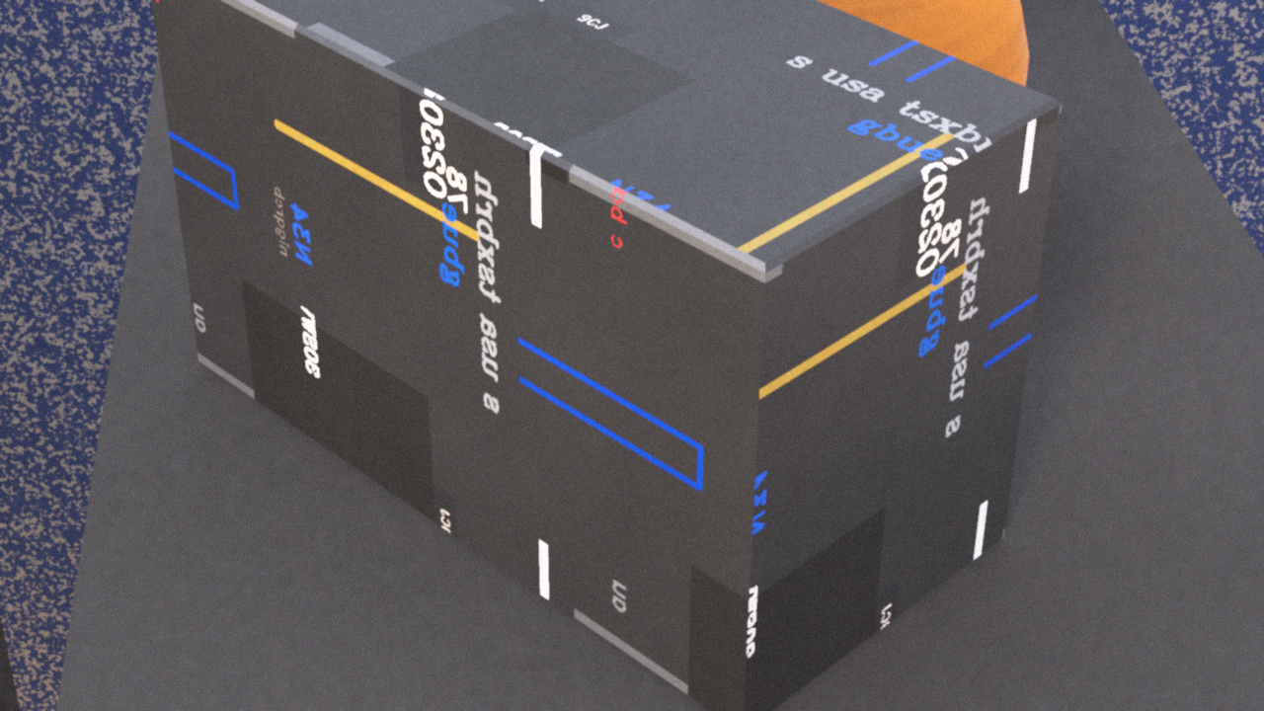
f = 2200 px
Order point (551, 582) and point (176, 232) by distance to the camera: which is closest?
A: point (551, 582) B: point (176, 232)
A: point (551, 582)
What distance separates point (1225, 339) from the camera?
A: 22.8 centimeters B: 40.1 centimeters C: 13.0 centimeters D: 70.4 centimeters
B: 40.1 centimeters
Depth reading at point (1111, 170)?
A: 9.1 centimeters B: 15.5 centimeters C: 45.1 centimeters D: 26.4 centimeters
C: 45.1 centimeters
